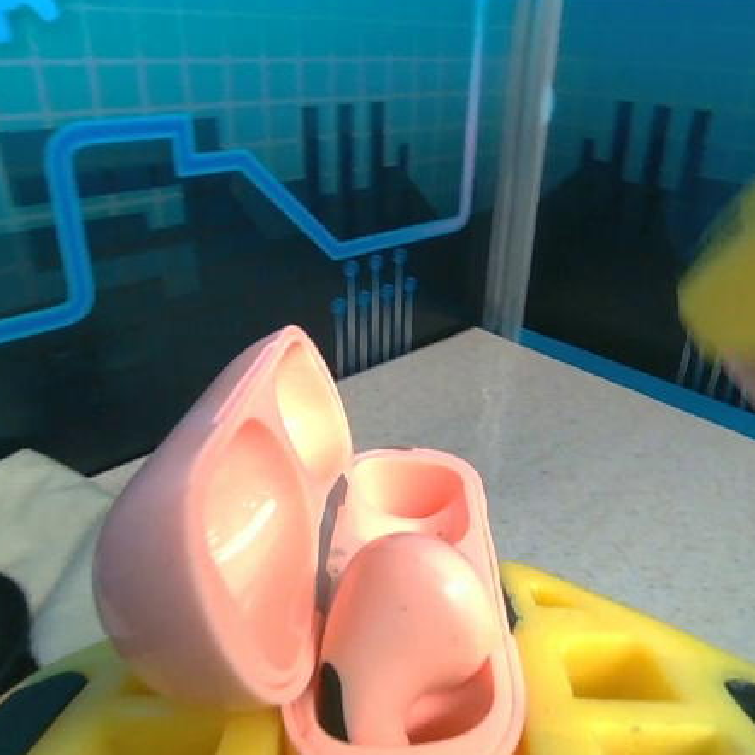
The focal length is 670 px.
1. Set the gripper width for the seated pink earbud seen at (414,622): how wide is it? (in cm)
1.2 centimetres
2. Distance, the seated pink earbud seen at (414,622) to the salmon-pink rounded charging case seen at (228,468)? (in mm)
21 millimetres
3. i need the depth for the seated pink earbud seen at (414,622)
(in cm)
5.2 centimetres
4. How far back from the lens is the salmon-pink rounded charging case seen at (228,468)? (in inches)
2.4 inches
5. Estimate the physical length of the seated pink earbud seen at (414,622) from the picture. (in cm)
1.7 centimetres
